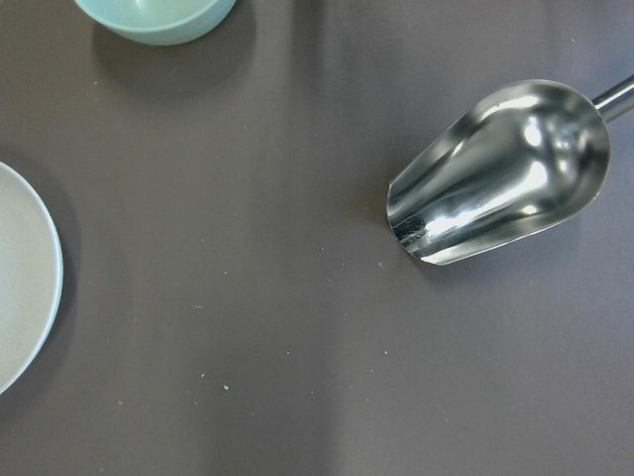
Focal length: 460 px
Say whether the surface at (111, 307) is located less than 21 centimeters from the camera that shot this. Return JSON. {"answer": false}
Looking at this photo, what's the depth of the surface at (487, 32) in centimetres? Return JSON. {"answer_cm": 35.4}
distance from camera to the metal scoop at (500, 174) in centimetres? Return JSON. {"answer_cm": 31.4}
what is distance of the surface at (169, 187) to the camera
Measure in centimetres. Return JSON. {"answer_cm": 35.4}
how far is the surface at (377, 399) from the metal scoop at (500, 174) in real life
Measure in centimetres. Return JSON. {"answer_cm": 17.9}
